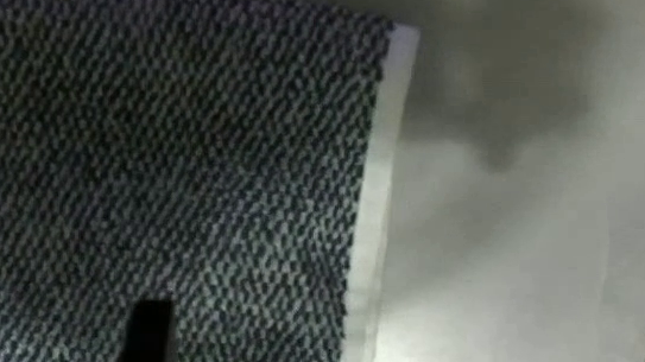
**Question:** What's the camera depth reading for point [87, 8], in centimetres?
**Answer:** 23.2 cm.

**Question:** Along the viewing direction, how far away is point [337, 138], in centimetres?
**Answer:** 23.7 cm.

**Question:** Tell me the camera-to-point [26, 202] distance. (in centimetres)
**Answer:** 22.9 cm.

